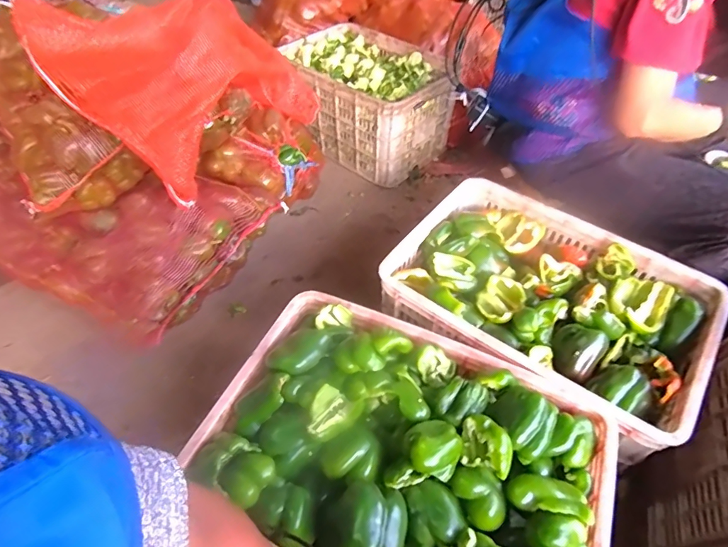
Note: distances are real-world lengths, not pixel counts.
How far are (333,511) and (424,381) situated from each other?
0.21 m

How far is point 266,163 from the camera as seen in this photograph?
113.9 centimetres

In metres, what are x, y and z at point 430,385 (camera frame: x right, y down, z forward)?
(0.096, 0.163, 0.630)

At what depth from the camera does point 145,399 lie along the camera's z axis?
899 mm

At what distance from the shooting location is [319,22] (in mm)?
1500

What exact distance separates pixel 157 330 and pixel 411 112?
34.19 inches

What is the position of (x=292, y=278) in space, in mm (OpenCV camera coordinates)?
(-183, 12, 1101)

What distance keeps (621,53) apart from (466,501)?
72.9cm

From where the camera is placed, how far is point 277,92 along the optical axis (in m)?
1.15

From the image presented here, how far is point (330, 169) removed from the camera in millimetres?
1398

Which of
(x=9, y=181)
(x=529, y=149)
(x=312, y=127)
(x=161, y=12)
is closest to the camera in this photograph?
(x=161, y=12)

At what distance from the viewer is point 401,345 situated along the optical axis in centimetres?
64.2

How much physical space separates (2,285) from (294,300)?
0.85 meters

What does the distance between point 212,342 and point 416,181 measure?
78.6 centimetres

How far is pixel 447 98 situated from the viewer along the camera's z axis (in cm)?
128.5

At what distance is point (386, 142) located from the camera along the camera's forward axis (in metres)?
1.23

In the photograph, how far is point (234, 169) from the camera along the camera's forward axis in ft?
3.66

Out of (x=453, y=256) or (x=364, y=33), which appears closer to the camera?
(x=453, y=256)

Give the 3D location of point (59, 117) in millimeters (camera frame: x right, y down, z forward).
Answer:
(-588, -300, 836)

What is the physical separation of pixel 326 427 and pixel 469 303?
1.150 feet

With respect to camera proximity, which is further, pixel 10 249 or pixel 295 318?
pixel 10 249

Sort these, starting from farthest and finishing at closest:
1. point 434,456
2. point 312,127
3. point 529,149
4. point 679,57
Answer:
point 312,127
point 529,149
point 679,57
point 434,456

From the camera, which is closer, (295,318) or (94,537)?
(94,537)
